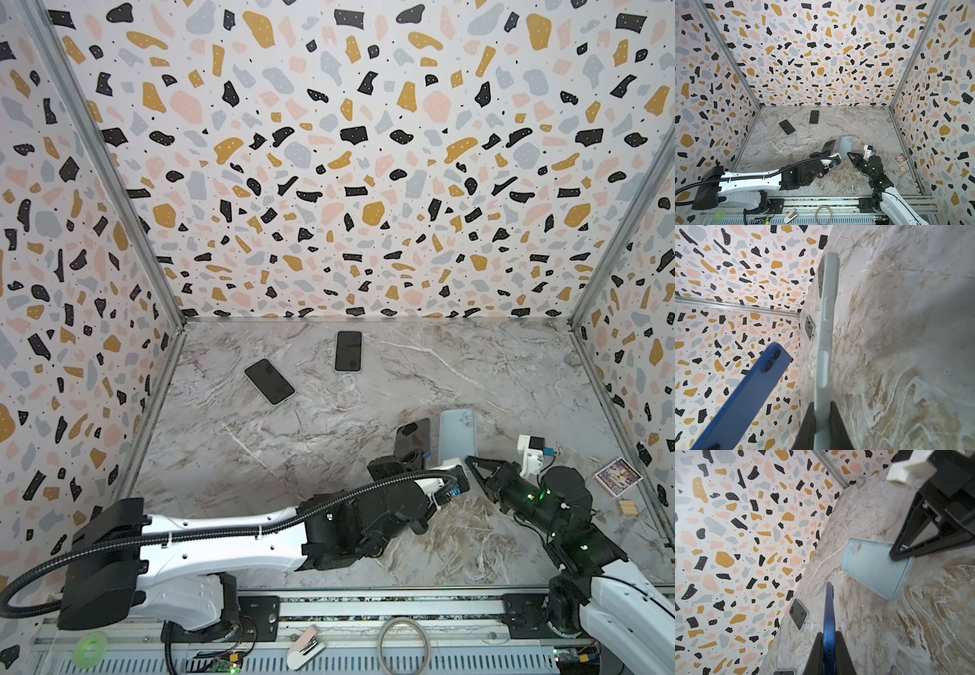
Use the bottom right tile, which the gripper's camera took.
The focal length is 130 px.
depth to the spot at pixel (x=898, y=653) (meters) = 0.231
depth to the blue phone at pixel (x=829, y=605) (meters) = 0.107
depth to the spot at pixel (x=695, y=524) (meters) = 0.475
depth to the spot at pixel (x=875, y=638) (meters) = 0.274
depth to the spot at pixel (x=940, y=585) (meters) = 0.229
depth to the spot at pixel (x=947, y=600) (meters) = 0.212
